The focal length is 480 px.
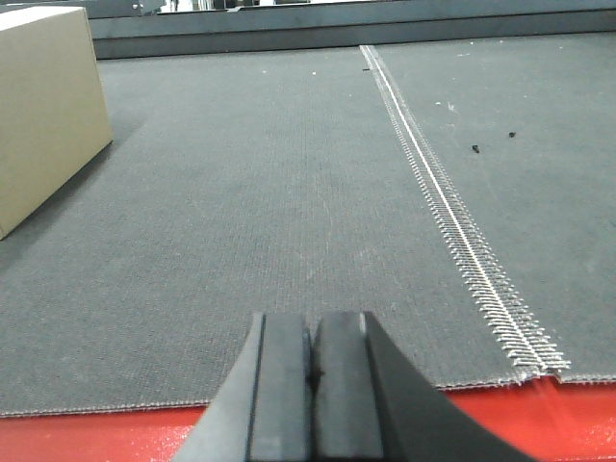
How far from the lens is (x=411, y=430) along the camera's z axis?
0.227 ft

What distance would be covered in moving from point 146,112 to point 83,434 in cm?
52.4

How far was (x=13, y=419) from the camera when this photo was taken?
0.229 metres

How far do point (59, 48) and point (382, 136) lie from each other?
1.105 feet

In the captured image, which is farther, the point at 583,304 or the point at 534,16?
the point at 534,16

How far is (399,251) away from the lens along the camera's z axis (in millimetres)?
345

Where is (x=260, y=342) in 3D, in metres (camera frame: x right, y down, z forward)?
(-0.010, 0.026, 0.097)

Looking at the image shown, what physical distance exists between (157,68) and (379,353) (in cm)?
86.4

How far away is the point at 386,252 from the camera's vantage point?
34.4 centimetres

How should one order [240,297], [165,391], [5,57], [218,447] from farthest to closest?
[5,57]
[240,297]
[165,391]
[218,447]

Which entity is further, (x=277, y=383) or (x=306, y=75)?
(x=306, y=75)

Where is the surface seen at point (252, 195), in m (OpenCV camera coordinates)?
(-0.051, -0.018, 0.430)

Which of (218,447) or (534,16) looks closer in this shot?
(218,447)

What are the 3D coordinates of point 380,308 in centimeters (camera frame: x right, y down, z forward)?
(4.3, 5.5, 28.5)

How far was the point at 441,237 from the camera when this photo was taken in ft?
1.172

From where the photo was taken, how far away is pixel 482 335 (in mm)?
269

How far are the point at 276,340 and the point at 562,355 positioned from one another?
0.701ft

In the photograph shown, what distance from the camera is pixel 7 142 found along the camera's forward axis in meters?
0.397

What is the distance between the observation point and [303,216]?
395 millimetres

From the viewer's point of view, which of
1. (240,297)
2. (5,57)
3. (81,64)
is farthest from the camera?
(81,64)

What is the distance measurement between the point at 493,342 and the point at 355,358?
197 millimetres

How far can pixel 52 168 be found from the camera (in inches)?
17.47
